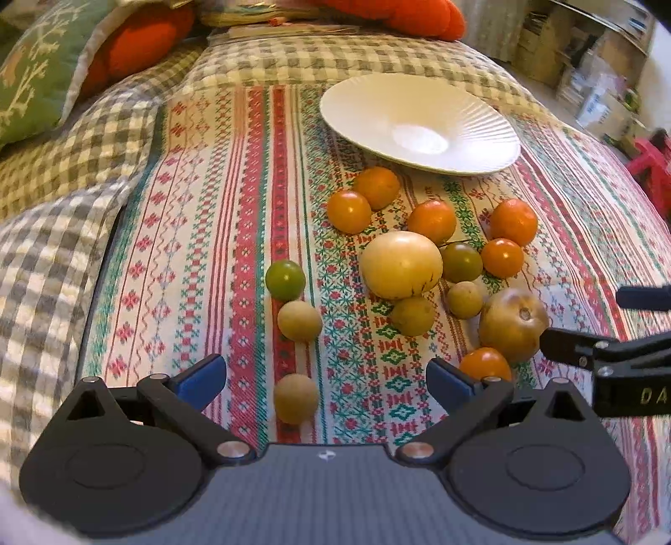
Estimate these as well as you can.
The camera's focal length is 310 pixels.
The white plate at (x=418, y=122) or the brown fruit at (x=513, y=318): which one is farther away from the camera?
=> white plate
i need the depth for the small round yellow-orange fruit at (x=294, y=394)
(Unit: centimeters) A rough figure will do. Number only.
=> 16
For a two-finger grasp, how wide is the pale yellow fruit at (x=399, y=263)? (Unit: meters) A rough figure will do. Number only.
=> 0.05
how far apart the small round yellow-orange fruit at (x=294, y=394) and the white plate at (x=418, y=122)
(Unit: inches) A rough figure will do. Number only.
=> 13
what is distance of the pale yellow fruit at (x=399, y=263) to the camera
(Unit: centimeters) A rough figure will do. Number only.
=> 18
